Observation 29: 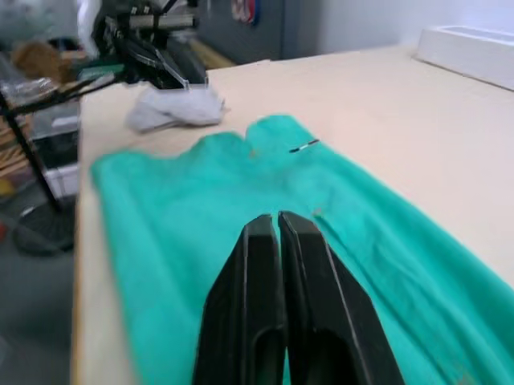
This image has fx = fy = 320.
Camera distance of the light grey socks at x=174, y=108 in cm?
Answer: 45
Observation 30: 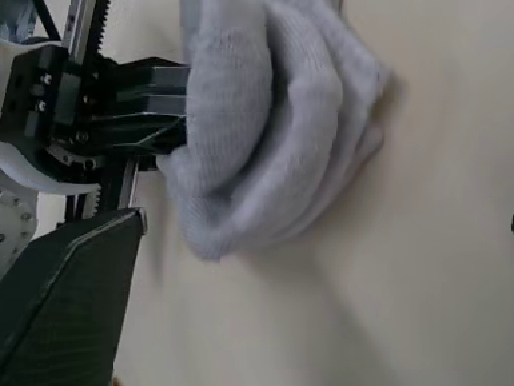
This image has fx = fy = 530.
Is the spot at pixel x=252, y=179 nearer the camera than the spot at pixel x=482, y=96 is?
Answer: No
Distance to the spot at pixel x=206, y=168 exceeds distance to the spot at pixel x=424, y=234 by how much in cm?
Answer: 2
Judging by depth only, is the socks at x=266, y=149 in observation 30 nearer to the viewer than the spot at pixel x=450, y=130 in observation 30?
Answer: No
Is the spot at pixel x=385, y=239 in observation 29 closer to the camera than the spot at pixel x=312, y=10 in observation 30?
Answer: No
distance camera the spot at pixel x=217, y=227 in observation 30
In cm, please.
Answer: 16
